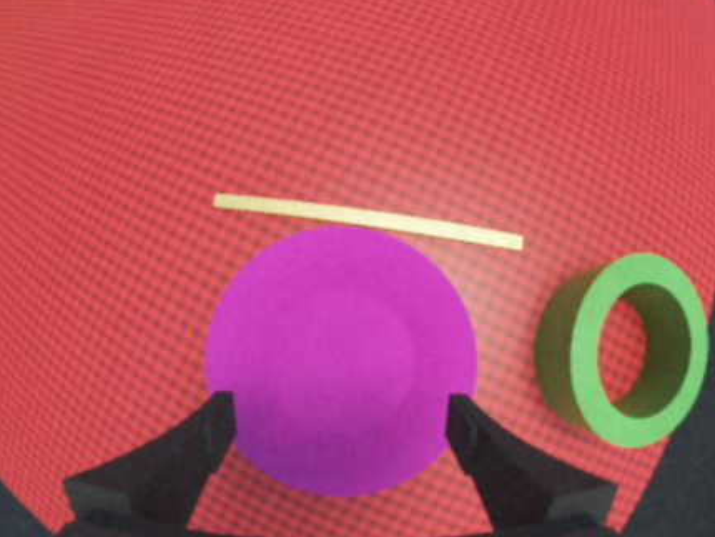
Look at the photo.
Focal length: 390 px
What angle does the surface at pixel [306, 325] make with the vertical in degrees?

90°.

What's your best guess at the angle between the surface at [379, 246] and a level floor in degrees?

26°.

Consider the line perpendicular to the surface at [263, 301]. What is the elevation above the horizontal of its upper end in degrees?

63°.

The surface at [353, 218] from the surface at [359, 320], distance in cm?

6.0 cm.

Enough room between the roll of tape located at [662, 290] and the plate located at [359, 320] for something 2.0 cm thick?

Yep.

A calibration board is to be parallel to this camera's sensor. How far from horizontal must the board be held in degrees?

9°.

